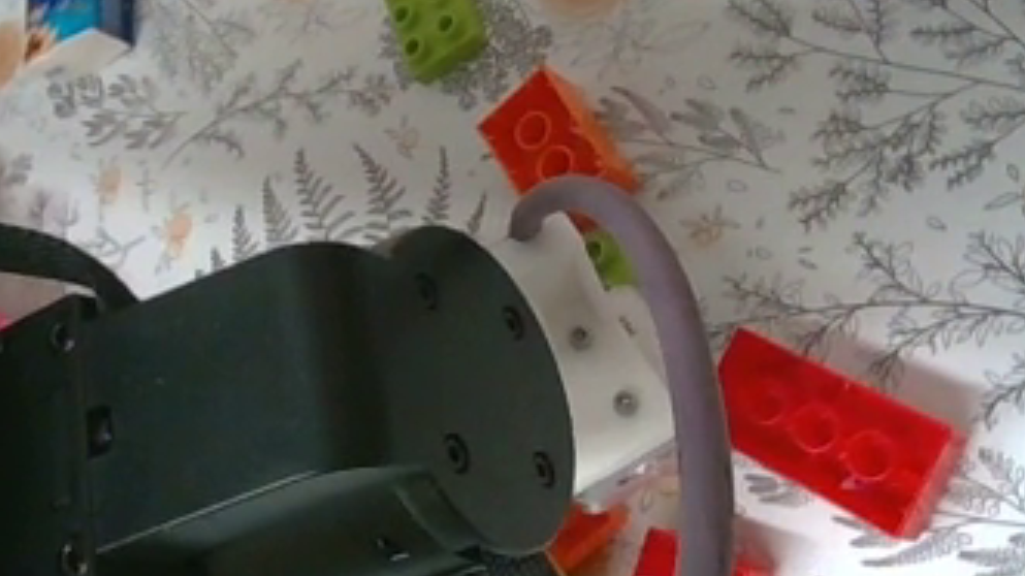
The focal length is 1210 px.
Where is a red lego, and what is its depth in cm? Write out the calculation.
Location: (825, 432)
Edges: (803, 483), (854, 381)
Size in pixels = sqrt((854 - 803)**2 + (483 - 381)**2) = 114 px
Physical size ~ 3.0 cm
Distance from the camera = focal length * physical size / size in pixels = 1210 * 3.0 / 114 = 31.8 cm
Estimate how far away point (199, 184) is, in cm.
52.5
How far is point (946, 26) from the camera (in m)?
0.35
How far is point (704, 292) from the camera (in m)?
0.37
